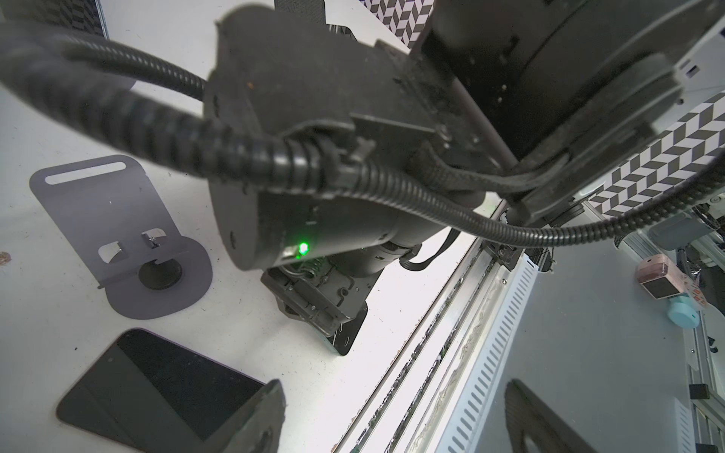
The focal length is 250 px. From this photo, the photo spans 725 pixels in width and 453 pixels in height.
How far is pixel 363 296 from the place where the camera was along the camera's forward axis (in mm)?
192

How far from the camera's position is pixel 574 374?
0.418 metres

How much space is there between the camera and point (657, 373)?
49.9 cm

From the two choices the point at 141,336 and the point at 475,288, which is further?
the point at 475,288

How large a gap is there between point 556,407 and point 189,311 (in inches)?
19.73

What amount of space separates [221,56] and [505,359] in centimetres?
44.2

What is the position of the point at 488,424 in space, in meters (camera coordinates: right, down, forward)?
(0.136, 0.223, 0.330)

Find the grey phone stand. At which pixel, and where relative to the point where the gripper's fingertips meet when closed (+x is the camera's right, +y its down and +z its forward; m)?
(117, 236), offset (-0.221, -0.054, 0.115)

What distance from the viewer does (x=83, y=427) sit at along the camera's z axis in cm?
20.4

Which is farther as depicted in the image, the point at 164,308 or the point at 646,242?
the point at 646,242

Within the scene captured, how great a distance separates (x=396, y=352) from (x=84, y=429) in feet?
0.942

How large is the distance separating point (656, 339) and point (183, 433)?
0.834m

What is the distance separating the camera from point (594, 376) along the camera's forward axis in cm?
43.4

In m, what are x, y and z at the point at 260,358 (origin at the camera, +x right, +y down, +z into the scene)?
(-0.129, 0.117, 0.267)

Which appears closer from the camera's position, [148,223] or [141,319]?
[148,223]

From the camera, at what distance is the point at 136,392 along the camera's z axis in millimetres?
222

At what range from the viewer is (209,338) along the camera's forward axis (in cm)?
25.8

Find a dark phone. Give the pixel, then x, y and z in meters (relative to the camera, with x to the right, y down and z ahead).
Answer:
(157, 389), at (-0.204, 0.125, 0.228)

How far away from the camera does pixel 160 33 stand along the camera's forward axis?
0.394m
